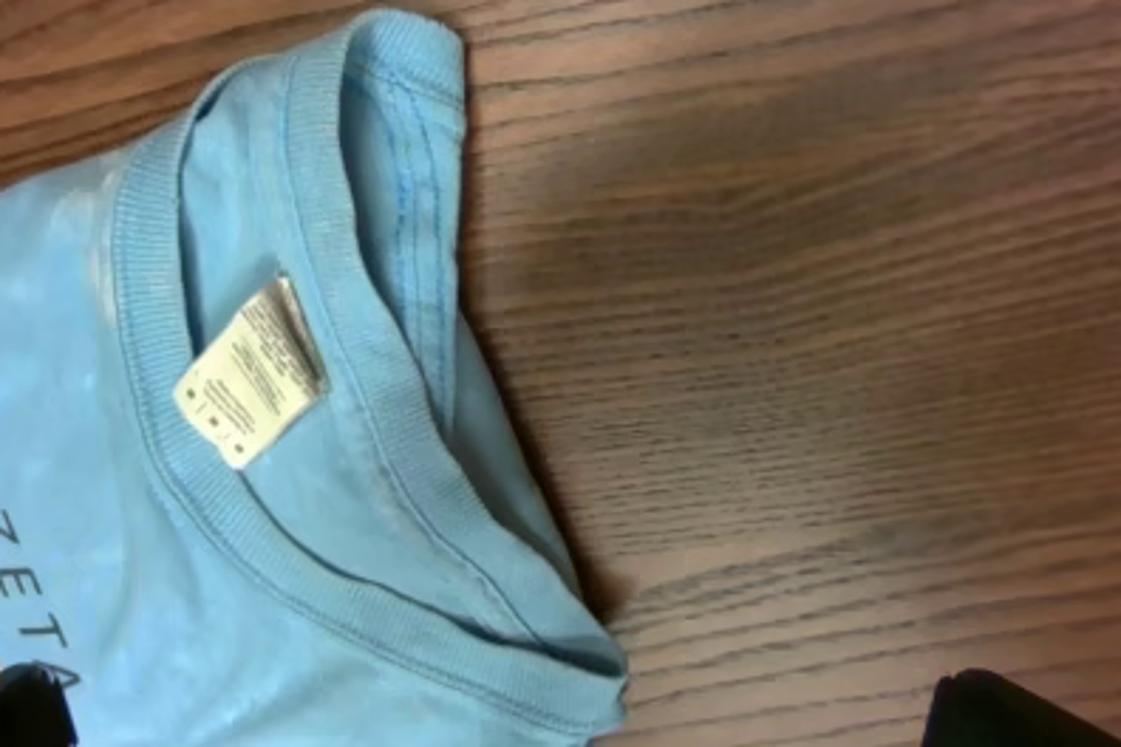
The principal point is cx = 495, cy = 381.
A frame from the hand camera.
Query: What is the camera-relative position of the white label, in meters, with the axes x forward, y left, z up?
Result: (0.219, 0.058, -0.001)
